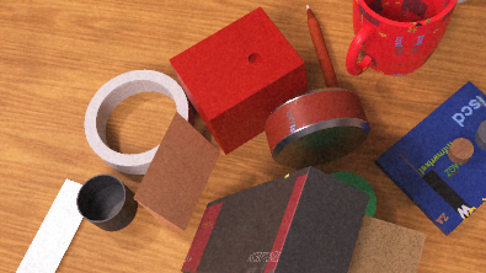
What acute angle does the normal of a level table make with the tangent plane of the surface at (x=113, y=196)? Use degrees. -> 90 degrees
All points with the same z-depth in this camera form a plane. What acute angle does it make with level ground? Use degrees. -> 25 degrees
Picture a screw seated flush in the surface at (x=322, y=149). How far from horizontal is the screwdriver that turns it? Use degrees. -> 0 degrees
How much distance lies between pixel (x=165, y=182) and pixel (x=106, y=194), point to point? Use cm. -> 7.9 cm
